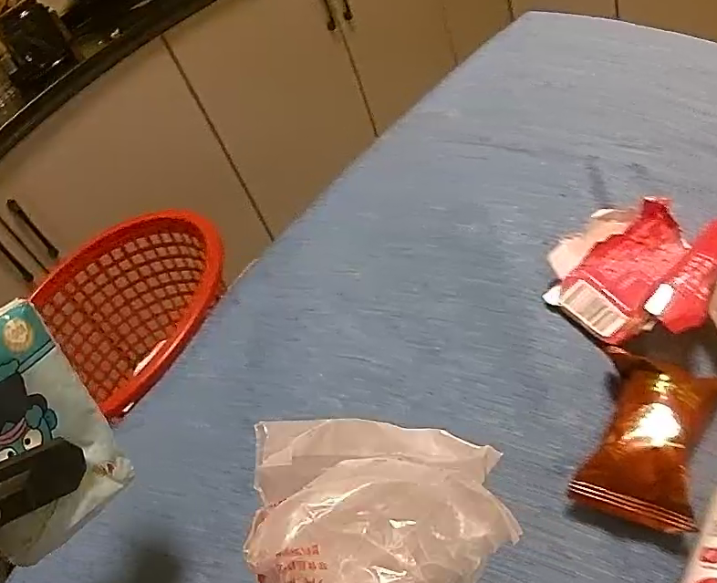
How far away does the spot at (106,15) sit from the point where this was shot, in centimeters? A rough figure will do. 95 centimeters
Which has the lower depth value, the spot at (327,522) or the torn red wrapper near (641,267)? The spot at (327,522)
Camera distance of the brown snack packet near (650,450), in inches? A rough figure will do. 6 inches
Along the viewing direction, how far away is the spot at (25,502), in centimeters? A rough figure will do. 14 centimeters
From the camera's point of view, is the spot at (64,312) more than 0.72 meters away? No
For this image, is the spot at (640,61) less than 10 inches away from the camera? No
